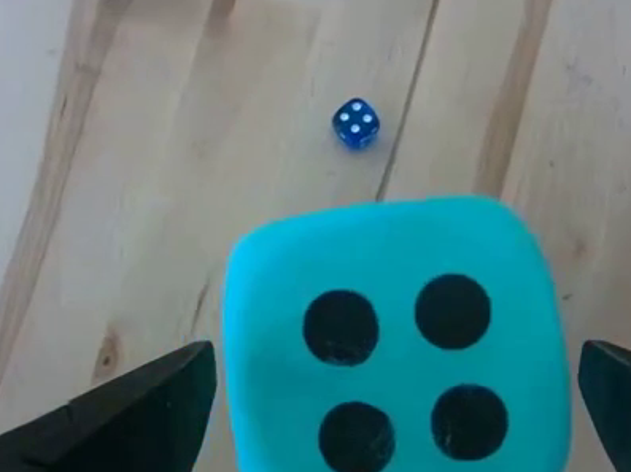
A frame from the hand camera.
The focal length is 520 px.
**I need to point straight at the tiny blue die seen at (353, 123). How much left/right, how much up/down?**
Roughly 0.011 m left and 0.042 m up.

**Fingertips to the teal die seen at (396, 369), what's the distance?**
0.002 m.

